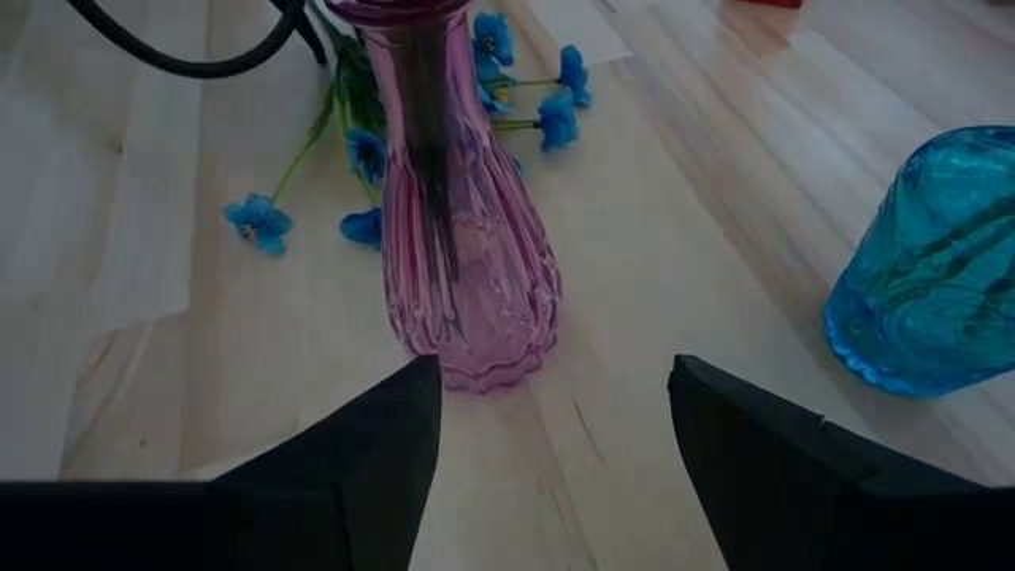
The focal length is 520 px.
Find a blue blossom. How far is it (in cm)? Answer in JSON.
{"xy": [262, 222], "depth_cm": 26.1}
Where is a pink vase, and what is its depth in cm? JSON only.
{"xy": [470, 264], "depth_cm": 16.0}
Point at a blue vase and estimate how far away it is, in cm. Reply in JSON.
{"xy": [922, 302], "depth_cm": 15.6}
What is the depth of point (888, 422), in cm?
18.7
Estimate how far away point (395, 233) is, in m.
0.156
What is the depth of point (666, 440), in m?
0.189
